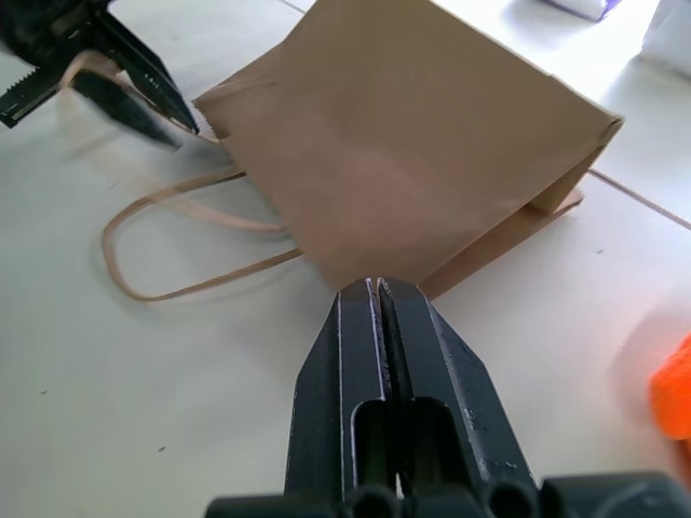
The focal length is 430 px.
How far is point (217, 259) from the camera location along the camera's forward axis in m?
0.220

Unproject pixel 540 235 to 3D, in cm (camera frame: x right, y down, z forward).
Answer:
(11.3, -1.3, 23.9)

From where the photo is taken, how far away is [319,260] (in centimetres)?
19.5

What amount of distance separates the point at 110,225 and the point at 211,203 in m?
0.055

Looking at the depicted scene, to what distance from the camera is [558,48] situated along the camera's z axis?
14.33 inches

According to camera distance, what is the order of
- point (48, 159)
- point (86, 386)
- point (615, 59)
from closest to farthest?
point (86, 386), point (48, 159), point (615, 59)

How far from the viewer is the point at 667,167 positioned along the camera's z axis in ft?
0.910

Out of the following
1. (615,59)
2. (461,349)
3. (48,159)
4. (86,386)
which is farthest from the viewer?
(615,59)

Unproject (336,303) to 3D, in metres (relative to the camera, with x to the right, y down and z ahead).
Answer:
(-0.001, 0.009, 0.083)

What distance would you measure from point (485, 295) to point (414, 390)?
0.539ft

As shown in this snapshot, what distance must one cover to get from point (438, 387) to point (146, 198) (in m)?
0.226

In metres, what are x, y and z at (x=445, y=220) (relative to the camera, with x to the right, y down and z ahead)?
(0.048, -0.018, 0.194)

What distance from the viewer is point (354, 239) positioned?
0.198 m

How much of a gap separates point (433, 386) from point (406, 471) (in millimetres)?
13

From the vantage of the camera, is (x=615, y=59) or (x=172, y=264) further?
(x=615, y=59)

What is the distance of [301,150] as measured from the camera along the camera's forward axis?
0.771ft

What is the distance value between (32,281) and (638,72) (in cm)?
45.2

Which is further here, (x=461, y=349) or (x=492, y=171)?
(x=492, y=171)

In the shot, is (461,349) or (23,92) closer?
(461,349)

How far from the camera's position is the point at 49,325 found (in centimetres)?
19.8

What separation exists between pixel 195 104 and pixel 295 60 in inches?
2.67

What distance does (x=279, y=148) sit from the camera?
238mm

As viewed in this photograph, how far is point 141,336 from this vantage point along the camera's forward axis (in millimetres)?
196
